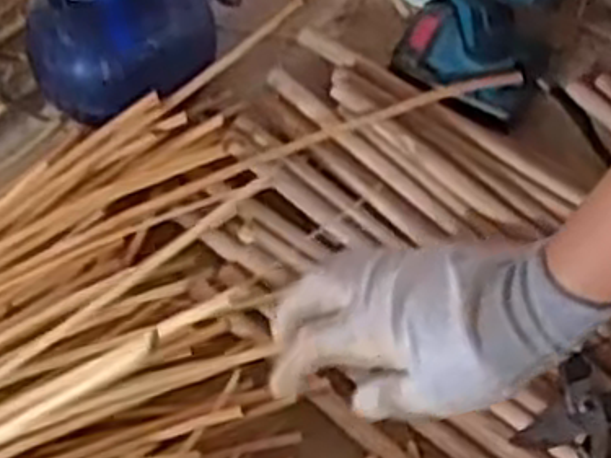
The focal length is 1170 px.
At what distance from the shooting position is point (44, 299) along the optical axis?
81.6 centimetres

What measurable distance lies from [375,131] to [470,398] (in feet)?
0.953

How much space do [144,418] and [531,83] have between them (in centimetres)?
37.6

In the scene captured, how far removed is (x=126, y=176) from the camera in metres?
0.835

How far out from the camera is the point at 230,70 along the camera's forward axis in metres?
0.884

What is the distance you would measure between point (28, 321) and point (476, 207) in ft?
1.069

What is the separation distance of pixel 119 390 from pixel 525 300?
1.050 ft

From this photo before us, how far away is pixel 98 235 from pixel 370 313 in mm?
279

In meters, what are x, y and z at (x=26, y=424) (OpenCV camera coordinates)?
(-0.186, 0.130, 0.782)

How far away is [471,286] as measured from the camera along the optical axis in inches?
23.96

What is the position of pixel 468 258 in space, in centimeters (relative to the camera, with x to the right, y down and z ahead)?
(8.5, 1.5, 62.1)

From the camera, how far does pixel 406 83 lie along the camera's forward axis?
34.50 inches

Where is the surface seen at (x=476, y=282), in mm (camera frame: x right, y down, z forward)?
(88, 27, 610)

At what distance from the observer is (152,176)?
83.8cm

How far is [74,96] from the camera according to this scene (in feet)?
2.746

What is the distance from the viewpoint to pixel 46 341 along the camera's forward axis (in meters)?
0.806

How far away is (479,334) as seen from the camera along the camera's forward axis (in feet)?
1.934
